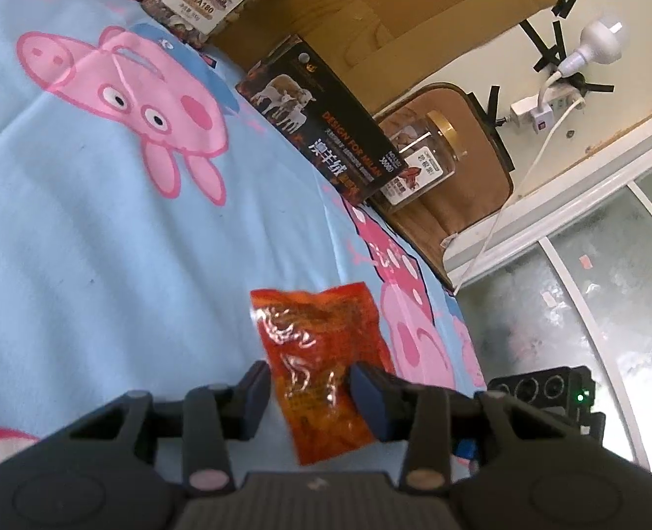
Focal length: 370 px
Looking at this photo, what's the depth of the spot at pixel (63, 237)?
10.3 cm
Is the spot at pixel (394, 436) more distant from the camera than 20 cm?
No
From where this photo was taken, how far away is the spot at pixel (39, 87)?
11.5 cm
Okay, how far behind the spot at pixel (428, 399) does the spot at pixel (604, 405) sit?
40.4 cm
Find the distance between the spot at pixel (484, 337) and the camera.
71.2 cm
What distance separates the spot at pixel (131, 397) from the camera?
8.4 cm
